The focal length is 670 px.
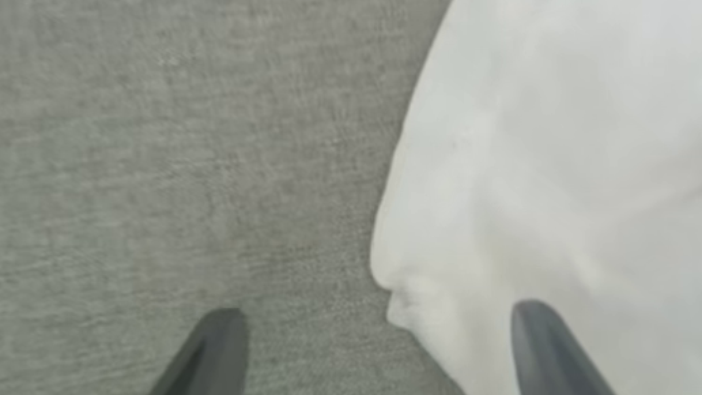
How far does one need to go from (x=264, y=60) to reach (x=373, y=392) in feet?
0.24

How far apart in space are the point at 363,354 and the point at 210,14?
0.254 feet

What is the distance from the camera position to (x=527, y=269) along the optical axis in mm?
124

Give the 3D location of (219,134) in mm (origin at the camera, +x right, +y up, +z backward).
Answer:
(-26, 12, -140)

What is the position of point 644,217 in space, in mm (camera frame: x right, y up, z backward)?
(51, -3, -112)

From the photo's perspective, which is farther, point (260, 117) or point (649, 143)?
point (260, 117)

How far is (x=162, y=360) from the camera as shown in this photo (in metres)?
0.13

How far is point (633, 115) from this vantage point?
11.3 centimetres

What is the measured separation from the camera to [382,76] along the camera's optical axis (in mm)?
145

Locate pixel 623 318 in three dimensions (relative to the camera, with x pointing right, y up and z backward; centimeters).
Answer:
(4.8, -2.1, -11.3)

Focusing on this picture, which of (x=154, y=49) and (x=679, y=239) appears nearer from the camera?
(x=679, y=239)

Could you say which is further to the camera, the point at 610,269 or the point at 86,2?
the point at 86,2

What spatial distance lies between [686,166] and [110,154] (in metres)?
0.11

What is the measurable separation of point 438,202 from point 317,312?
3.3 cm

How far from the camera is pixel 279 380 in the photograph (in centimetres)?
12.9

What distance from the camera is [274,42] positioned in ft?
0.48

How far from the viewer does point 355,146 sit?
0.461 feet

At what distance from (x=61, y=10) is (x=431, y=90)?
0.254 feet

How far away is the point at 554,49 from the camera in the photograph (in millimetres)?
122

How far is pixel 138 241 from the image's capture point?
0.439 feet

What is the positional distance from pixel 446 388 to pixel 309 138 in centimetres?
5.8
